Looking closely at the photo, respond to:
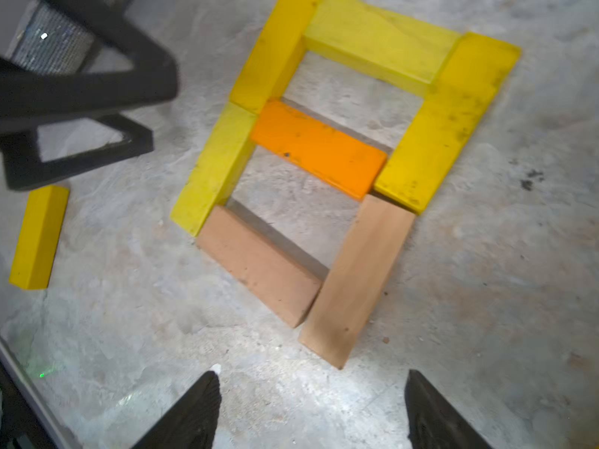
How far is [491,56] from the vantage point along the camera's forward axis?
0.443ft

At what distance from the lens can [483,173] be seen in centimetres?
14.1

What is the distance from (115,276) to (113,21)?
19.0 cm

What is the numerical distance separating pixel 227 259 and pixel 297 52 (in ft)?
0.466

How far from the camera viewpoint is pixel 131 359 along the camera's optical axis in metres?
0.202

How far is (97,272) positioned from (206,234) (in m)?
0.128

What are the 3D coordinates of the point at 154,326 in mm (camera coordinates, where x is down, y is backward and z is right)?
(75, -200, -114)

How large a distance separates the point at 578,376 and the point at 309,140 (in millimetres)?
180

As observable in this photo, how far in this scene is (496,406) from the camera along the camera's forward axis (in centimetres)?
12.1

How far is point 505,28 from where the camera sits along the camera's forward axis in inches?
5.90

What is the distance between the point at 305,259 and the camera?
169 mm

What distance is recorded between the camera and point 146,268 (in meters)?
0.211

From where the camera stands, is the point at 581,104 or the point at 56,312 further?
the point at 56,312

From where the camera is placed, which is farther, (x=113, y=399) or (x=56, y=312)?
(x=56, y=312)

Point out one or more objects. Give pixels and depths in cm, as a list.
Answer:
- yellow block (442, 128): 13.8 cm
- tan block (356, 280): 14.1 cm

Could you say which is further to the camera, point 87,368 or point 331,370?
point 87,368

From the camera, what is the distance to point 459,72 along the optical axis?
139 millimetres

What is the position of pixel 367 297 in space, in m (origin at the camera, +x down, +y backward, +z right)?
(0.038, -0.137, 0.038)
